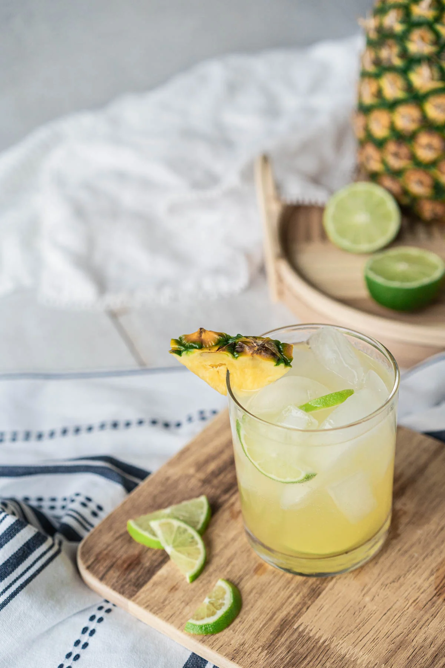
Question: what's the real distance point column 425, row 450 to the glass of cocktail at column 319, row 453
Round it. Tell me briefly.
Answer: About 5 in apart.

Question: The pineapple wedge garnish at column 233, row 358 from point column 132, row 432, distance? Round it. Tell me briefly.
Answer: Close to 8 in.

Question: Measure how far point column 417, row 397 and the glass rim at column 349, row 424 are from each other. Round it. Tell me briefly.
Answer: I get 8 in.

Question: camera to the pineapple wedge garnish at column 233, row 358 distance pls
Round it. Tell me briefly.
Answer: The depth is 18 in.

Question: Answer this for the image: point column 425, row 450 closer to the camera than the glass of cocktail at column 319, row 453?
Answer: No

